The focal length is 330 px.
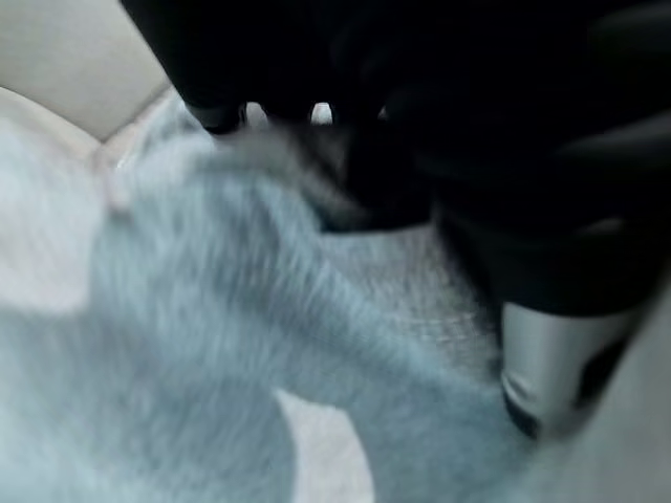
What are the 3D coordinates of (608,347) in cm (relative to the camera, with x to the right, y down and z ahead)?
(4.6, 1.4, 5.7)

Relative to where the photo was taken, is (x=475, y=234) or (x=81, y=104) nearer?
(x=475, y=234)

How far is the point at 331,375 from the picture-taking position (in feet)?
0.272

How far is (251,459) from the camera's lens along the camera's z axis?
7.9 cm

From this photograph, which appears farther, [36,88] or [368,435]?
[36,88]

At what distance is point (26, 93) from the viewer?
1.454ft

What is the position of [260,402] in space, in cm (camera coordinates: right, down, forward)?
(-2.1, 3.3, 8.2)

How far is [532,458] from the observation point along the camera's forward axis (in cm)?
6.9

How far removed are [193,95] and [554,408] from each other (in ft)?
0.329

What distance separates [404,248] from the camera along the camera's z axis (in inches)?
2.86

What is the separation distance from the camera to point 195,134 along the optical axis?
3.98 inches

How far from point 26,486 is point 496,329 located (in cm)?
15.6

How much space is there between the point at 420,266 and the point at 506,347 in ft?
0.084

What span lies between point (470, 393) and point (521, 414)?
0.038 feet

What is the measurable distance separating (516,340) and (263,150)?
7.4 cm

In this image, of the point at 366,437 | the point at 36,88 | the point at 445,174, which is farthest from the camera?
the point at 36,88

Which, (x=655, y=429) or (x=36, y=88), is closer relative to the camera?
(x=655, y=429)

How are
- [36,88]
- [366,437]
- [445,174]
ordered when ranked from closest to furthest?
[445,174] < [366,437] < [36,88]

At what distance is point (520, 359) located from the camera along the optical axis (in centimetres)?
7.0

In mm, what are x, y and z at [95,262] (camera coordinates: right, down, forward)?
(-71, -2, 95)

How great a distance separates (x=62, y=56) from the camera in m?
0.450

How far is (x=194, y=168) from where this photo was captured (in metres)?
0.093

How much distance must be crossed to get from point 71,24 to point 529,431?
65.7 centimetres
